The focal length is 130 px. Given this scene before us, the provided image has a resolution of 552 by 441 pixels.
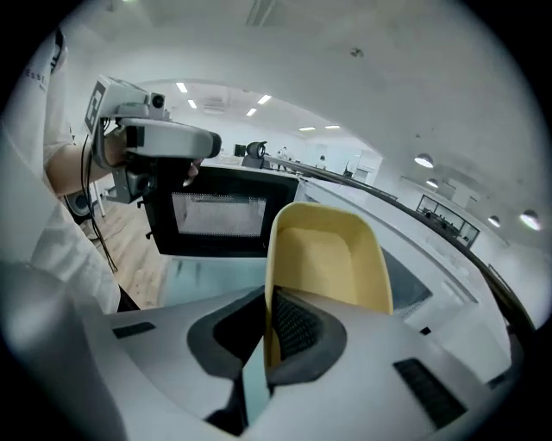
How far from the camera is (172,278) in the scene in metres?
0.256

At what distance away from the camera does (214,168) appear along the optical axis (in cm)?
22.3

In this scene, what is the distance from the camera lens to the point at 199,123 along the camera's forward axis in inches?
167.82

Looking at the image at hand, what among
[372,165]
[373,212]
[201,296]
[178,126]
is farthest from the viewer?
[372,165]

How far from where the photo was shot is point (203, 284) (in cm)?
26.8

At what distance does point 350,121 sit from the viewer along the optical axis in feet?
7.413

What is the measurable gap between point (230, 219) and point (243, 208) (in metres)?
0.042

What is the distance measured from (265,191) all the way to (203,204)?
14.1 cm

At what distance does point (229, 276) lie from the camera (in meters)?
0.303

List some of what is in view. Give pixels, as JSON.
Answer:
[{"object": "container", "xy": [328, 254]}]

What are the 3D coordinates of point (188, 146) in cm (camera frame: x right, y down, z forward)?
(-6.9, -6.0, 8.5)

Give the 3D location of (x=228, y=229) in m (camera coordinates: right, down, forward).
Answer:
(-0.118, 0.020, 0.319)

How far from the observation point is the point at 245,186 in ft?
0.855

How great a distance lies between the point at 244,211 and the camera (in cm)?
30.0

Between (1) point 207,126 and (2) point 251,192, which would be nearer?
(2) point 251,192

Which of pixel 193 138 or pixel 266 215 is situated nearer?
pixel 193 138

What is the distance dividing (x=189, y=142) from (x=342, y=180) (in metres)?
0.905
